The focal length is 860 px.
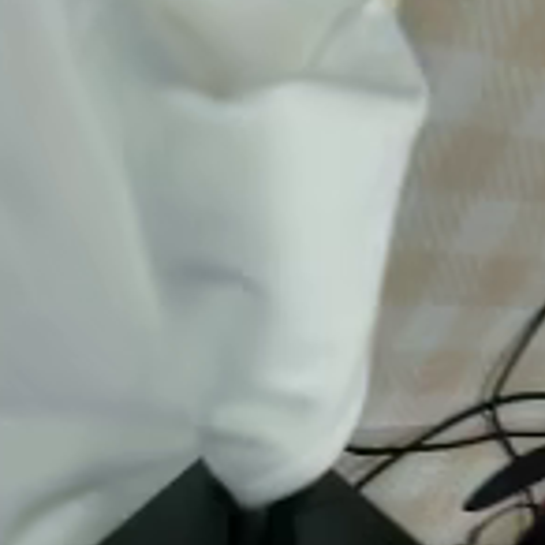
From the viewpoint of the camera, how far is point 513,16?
0.403m

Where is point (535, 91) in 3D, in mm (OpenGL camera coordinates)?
(132, 91, -436)

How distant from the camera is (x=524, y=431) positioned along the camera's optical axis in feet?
2.086

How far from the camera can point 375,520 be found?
0.476 ft

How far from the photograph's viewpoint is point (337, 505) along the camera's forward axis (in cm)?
15.2

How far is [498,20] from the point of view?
400 mm

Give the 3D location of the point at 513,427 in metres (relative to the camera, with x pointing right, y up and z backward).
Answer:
(0.175, -0.113, -0.627)

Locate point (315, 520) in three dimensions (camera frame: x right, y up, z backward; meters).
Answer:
(0.007, -0.043, -0.147)

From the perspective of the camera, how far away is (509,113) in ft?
1.434

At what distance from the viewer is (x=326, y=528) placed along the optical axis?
14.3 cm

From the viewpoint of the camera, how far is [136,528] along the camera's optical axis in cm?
14.1

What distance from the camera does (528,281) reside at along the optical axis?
0.523 meters
